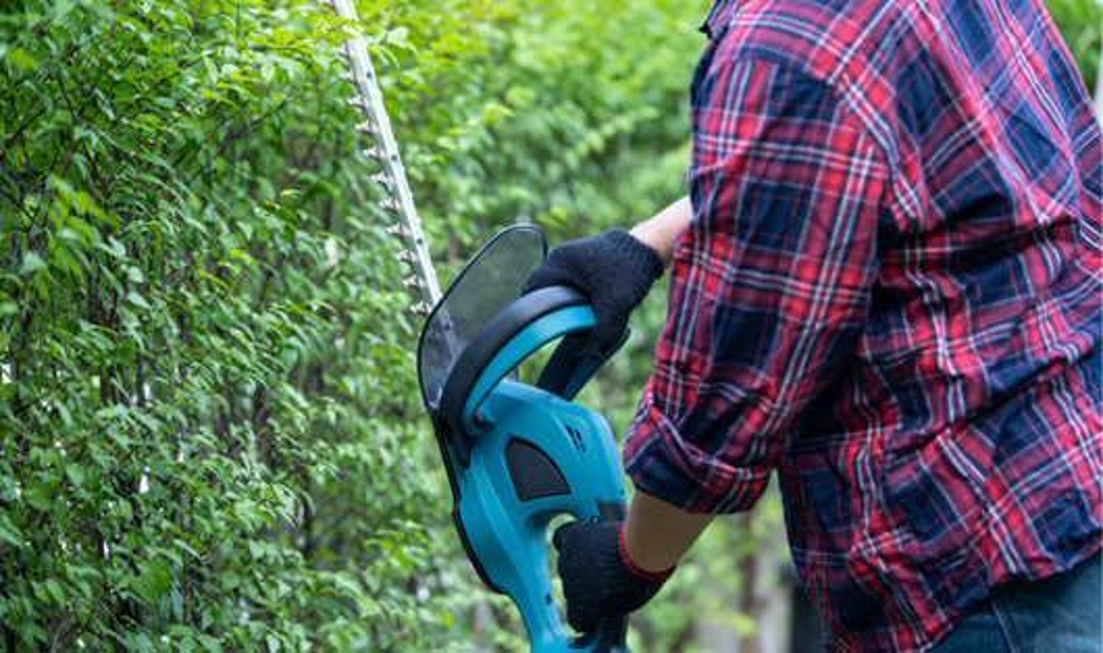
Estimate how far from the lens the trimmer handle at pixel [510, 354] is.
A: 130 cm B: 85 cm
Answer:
A
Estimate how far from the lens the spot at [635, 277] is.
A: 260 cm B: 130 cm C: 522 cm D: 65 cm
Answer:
B
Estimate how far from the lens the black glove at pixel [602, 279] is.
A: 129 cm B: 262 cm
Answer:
A
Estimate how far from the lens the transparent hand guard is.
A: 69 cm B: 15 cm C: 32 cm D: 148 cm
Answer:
D
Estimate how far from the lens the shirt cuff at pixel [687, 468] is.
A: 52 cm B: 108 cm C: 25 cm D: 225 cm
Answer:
B
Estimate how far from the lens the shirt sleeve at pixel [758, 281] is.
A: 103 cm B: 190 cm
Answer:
A
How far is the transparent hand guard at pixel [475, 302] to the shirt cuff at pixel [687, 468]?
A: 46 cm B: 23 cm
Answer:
A
